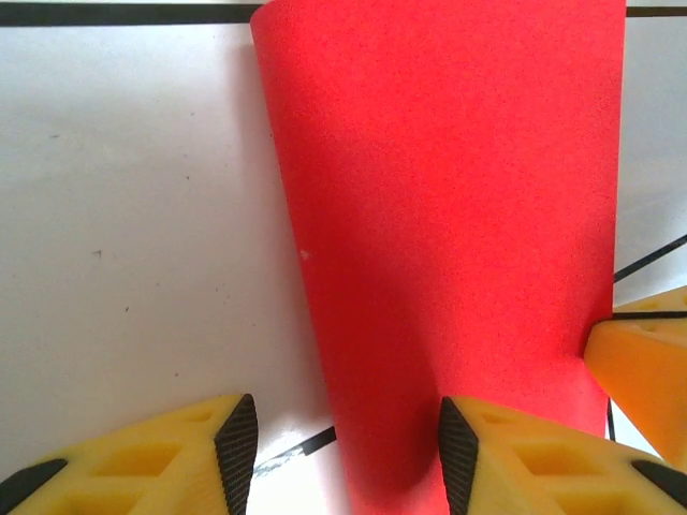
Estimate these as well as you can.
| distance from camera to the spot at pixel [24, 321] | 74 mm |
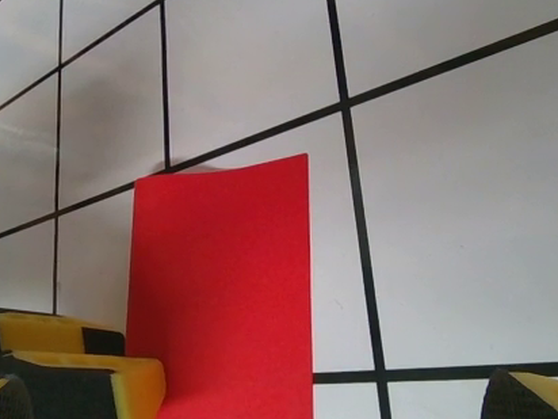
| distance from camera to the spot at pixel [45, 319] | 249 mm |
